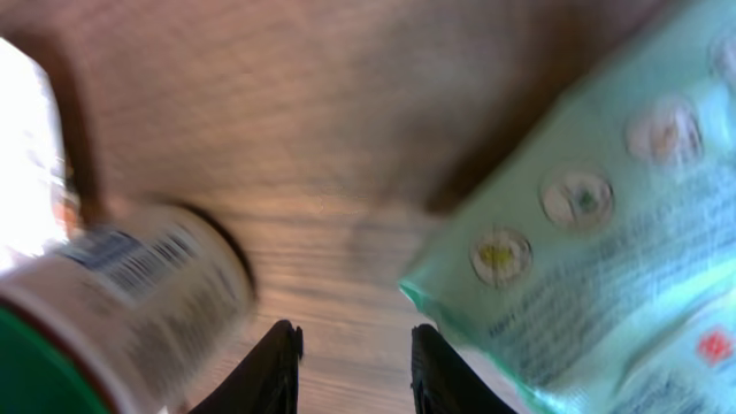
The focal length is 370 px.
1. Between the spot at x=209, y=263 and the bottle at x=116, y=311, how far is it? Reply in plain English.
Going straight from the bottle at x=116, y=311 to the spot at x=209, y=263 covers 3.2 cm.
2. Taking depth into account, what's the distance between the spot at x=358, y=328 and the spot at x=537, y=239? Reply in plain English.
As the crow flies, the spot at x=358, y=328 to the spot at x=537, y=239 is 7.9 cm.
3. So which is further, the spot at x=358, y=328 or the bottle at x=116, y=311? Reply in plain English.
Measured from the camera, the farther of the spot at x=358, y=328 and the bottle at x=116, y=311 is the spot at x=358, y=328.
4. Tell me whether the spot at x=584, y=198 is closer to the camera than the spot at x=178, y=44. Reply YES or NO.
YES.
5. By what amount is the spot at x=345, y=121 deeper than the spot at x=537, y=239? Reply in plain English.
Subtracting the depth of the spot at x=537, y=239 from that of the spot at x=345, y=121 gives 2.1 cm.
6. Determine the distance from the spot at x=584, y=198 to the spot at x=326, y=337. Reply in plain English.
In the real scene, the spot at x=584, y=198 and the spot at x=326, y=337 are separated by 10.8 cm, point to point.
